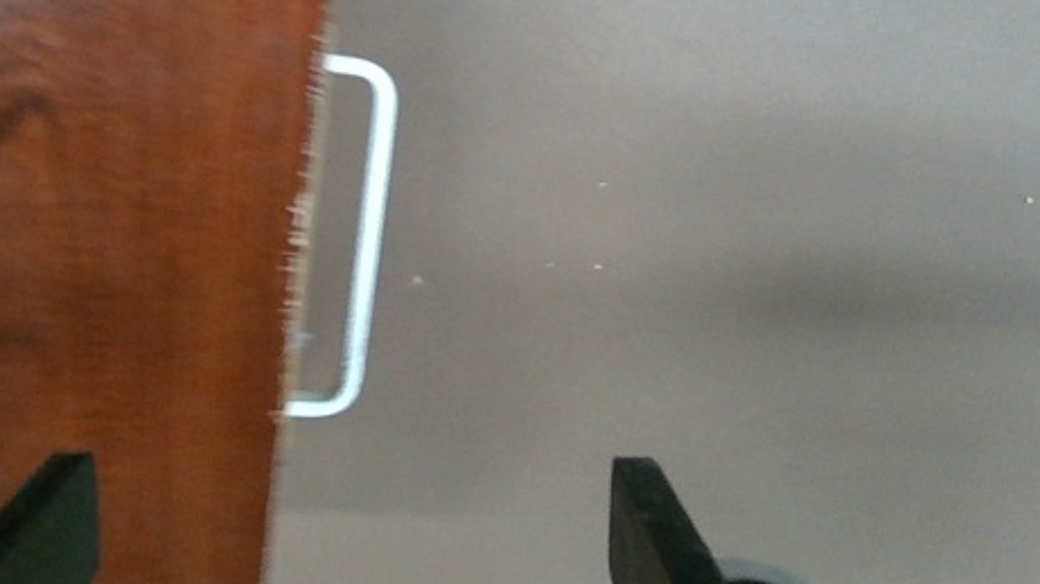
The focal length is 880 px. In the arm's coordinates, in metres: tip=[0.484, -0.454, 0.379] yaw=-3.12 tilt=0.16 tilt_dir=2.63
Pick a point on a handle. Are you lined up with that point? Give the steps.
Handle: pixel (348, 391)
Spot straight below the gripper: (307, 176)
Error right in the image: about 0.021 m
Error up in the image: about -0.144 m
Image right, in the arm's axes = (cos(yaw), sin(yaw)) = (cos(-3.12), sin(-3.12)) = (-1.000, -0.022)
Image up, in the arm's axes = (-sin(yaw), cos(yaw)) = (0.022, -1.000)
Move = error right * image right + error up * image up = 0.021 * (-1.000, -0.022) + (-0.144) * (0.022, -1.000) = (-0.024, 0.144) m
New position = tip + move = (0.484, -0.454) + (-0.024, 0.144) = (0.460, -0.310) m
Distance to move = sqrt((-0.024)^2 + 0.144^2) = 0.146 m
Lined up (within 0.02 m)? 0.146 >= 0.02, so no
